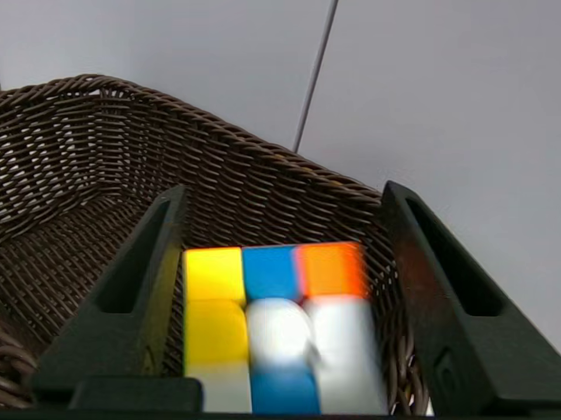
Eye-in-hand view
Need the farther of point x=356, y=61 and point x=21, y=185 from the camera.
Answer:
point x=21, y=185
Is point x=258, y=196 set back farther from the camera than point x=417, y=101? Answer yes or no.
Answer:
yes
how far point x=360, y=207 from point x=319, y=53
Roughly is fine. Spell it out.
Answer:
ten centimetres
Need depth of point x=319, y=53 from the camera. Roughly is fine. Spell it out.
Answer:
twenty-three centimetres
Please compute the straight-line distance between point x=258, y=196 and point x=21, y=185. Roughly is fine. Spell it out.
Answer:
seventeen centimetres
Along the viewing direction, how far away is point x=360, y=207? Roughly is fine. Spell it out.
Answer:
twenty-four centimetres
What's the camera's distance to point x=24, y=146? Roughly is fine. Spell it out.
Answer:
twenty-six centimetres
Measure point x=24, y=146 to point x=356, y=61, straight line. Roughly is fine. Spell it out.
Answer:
twenty-three centimetres
